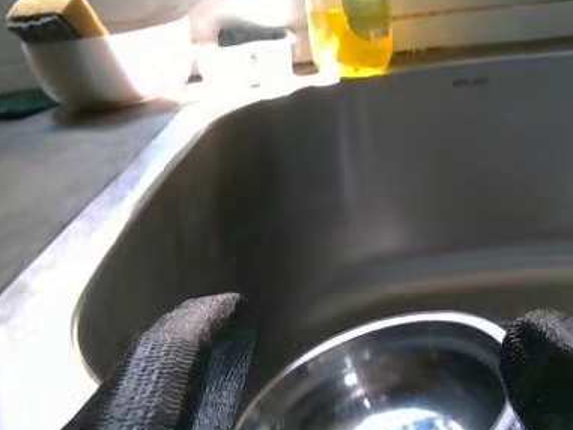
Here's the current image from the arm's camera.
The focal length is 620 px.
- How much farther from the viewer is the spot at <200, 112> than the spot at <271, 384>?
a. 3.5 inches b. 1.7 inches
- a
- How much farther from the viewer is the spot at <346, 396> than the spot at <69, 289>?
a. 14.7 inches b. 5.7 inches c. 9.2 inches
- b
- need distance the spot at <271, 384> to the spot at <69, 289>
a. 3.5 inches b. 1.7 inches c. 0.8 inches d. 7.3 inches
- d
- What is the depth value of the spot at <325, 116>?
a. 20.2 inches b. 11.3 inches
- a
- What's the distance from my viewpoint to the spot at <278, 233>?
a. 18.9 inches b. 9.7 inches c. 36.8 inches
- a
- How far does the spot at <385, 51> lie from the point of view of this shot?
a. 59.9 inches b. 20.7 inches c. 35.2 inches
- b
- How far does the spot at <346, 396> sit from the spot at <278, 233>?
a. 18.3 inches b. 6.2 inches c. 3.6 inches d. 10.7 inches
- b
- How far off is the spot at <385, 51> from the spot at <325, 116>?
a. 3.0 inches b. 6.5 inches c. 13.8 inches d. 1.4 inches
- a
